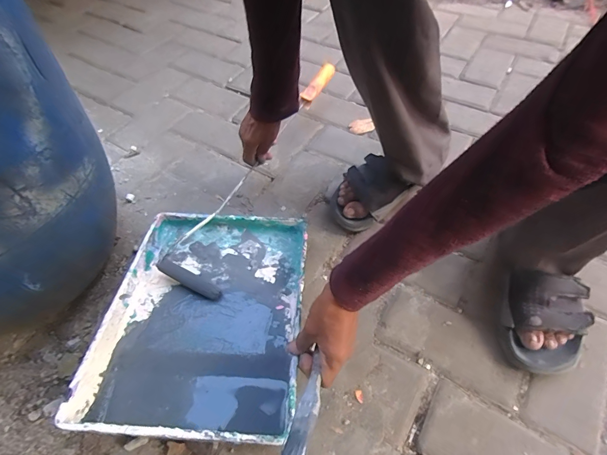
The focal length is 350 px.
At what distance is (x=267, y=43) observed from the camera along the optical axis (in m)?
0.501

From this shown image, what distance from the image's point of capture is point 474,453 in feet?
1.487

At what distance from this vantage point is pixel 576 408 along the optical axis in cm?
48.1

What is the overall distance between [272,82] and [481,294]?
48.4 centimetres

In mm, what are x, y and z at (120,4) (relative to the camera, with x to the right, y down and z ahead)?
(-690, -837, 1307)

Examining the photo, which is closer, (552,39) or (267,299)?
(267,299)

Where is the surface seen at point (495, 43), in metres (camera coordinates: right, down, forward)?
(0.588, -0.565, 1.064)

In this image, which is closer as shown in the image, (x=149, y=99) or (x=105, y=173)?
(x=105, y=173)

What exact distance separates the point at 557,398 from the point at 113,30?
156.0cm

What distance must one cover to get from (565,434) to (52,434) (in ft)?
2.256

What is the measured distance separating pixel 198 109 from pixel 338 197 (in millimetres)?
496

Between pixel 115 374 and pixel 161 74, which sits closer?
pixel 115 374

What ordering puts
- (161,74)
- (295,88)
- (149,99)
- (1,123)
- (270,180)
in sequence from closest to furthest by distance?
(1,123)
(295,88)
(270,180)
(149,99)
(161,74)

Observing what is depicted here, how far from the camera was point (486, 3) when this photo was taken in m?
1.280

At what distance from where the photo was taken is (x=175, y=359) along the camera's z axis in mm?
506

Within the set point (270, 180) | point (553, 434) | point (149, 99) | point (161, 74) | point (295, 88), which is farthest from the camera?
point (161, 74)

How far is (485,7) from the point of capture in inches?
49.45

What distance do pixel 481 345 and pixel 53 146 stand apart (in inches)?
25.31

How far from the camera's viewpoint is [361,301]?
1.287 ft

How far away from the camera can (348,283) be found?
0.378m

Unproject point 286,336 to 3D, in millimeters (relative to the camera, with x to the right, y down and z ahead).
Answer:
(-25, 162, 518)

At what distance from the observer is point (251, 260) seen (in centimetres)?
61.1

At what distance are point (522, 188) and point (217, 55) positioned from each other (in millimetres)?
1071
